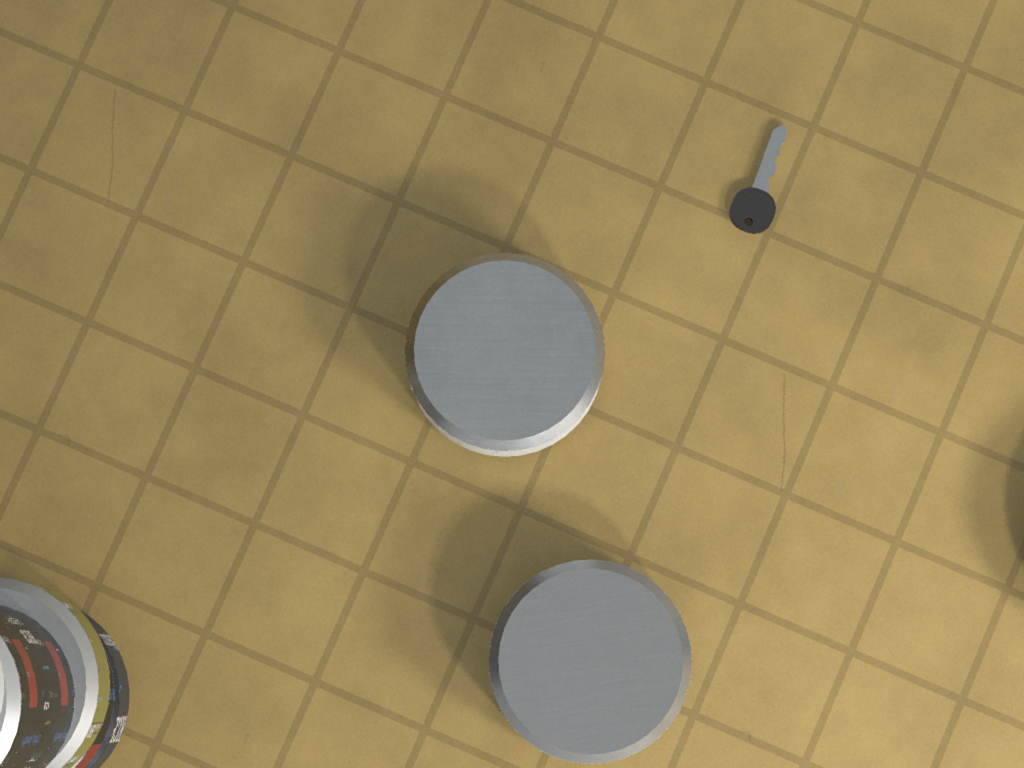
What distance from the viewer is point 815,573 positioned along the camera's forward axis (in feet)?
3.427

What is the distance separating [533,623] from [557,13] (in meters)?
0.274

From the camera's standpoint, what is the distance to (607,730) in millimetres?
1002

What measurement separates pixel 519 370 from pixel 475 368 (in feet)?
0.061

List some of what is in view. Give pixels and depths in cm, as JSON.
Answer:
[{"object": "key", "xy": [758, 195], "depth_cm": 106.1}]

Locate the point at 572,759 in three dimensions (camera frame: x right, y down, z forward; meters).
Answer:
(0.025, 0.156, 1.003)

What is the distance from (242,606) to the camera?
3.424 feet

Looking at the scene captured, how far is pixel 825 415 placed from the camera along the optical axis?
1053 mm

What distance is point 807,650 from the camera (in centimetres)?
104.0

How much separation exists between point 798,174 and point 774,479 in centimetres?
13.6

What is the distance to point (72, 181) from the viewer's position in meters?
1.066

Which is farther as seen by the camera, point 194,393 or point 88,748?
point 194,393

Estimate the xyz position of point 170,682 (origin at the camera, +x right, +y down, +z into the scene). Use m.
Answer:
(-0.147, 0.129, 1.040)

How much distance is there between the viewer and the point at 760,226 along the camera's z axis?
105.9 cm

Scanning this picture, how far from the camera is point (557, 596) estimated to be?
100.9 centimetres

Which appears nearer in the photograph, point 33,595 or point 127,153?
point 33,595

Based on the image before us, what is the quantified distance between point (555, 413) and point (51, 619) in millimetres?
227
